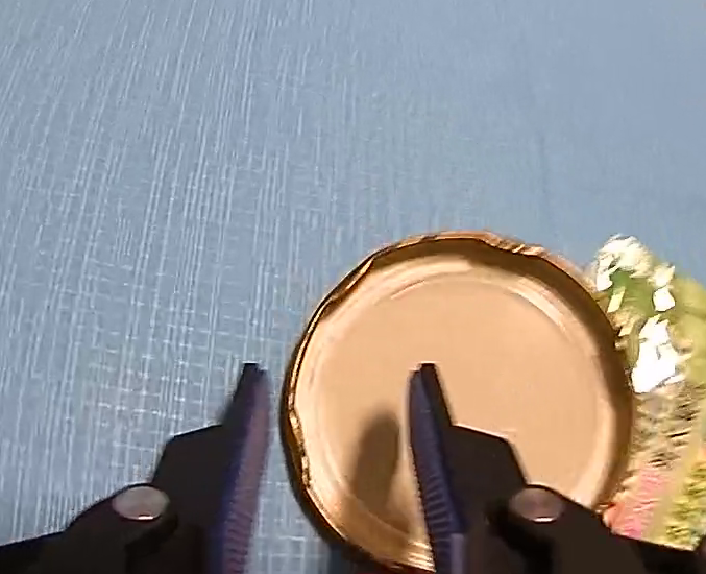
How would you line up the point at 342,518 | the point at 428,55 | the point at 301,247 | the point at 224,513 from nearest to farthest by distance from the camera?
the point at 224,513
the point at 342,518
the point at 301,247
the point at 428,55

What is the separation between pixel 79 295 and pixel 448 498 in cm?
9.4

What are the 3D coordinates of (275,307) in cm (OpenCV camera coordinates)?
(-1.8, 0.5, 14.9)

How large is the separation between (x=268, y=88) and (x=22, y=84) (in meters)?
0.068

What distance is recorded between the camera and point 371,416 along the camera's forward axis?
0.458 ft

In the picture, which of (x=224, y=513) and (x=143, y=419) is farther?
(x=143, y=419)

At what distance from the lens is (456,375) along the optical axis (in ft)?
0.457

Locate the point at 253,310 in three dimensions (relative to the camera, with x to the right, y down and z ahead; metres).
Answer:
(-0.023, 0.006, 0.147)

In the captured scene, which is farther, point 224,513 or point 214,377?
point 214,377

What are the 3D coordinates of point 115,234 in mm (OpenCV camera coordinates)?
(-55, -12, 142)

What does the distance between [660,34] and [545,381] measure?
0.618 ft

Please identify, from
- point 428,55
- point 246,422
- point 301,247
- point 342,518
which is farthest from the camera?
point 428,55

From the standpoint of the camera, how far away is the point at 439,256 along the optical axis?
0.146 m

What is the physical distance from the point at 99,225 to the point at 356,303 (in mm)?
63

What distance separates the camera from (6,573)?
0.221 feet

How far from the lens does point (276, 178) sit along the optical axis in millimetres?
160

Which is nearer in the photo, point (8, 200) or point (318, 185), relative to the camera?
point (8, 200)

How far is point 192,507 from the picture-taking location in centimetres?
8.1

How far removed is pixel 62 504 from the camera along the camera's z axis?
119 mm

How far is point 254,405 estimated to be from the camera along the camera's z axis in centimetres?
11.0

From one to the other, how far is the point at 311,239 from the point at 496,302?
0.048 metres

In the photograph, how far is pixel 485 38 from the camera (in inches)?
8.01

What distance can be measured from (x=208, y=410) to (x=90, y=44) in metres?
0.104
